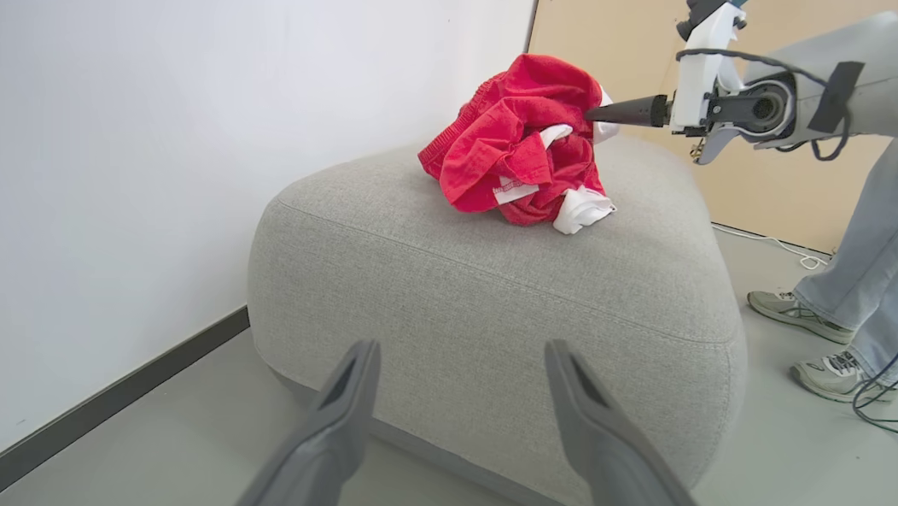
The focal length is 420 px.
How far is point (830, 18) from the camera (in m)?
1.286
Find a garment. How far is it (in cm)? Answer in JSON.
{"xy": [507, 160], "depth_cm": 37.6}
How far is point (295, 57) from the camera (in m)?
0.635
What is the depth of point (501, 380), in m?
0.381
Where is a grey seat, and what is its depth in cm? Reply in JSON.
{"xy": [408, 273], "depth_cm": 39.3}
